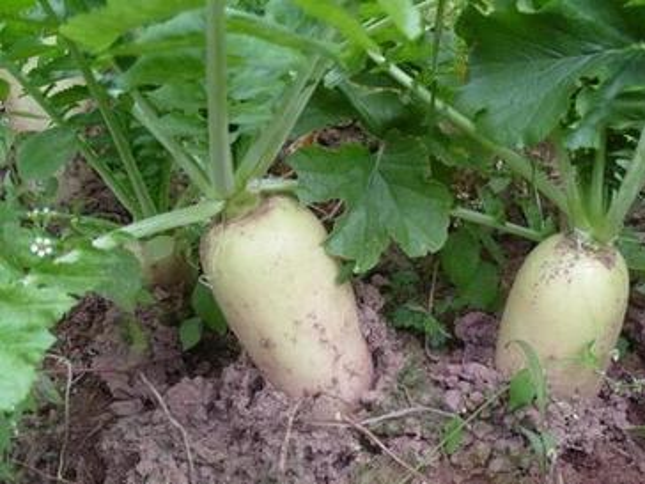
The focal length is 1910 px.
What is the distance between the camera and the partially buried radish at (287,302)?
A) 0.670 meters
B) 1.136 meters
B
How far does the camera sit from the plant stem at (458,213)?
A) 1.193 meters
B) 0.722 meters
A
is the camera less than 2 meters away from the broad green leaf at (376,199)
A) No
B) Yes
B
